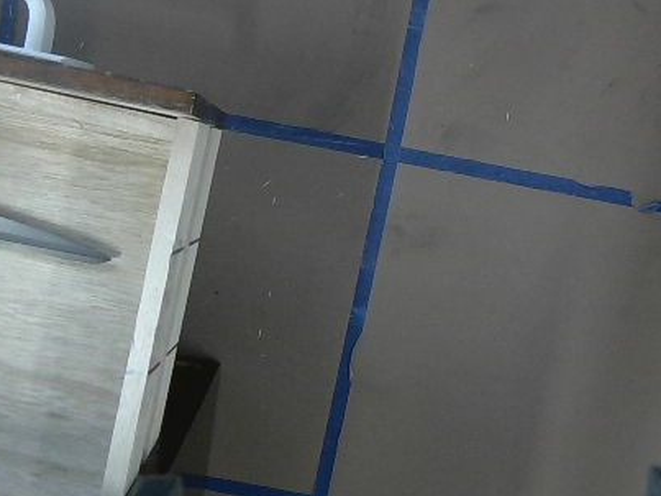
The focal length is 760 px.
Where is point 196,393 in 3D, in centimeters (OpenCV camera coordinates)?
(-7.7, 8.4, 44.6)

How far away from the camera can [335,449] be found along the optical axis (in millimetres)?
508

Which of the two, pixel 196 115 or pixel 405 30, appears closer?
pixel 196 115

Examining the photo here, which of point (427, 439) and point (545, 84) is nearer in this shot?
point (545, 84)

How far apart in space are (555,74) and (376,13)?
4.53 inches

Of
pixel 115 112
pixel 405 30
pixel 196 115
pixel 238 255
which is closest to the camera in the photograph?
pixel 196 115

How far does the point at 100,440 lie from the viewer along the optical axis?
1.229ft

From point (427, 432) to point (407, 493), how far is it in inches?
1.75

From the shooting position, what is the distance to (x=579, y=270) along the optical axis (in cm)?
48.0

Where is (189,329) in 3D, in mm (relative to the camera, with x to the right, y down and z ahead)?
(-90, 52, 495)

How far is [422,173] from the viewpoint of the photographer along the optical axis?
471 mm

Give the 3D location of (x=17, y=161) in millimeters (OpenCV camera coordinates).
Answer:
(-148, -41, 362)

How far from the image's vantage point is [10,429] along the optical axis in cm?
37.4

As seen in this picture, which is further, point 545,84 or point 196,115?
point 545,84

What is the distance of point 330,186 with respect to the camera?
1.556ft

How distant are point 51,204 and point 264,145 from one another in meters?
0.147

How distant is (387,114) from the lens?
46.4cm

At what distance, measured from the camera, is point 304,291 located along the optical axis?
488mm

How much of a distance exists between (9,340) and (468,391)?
279mm

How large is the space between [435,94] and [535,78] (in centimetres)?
6.2

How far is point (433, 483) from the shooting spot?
1.676 feet

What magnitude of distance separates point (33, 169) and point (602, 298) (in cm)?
34.3

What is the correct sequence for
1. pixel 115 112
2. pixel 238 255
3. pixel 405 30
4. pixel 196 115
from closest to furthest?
pixel 196 115
pixel 115 112
pixel 405 30
pixel 238 255
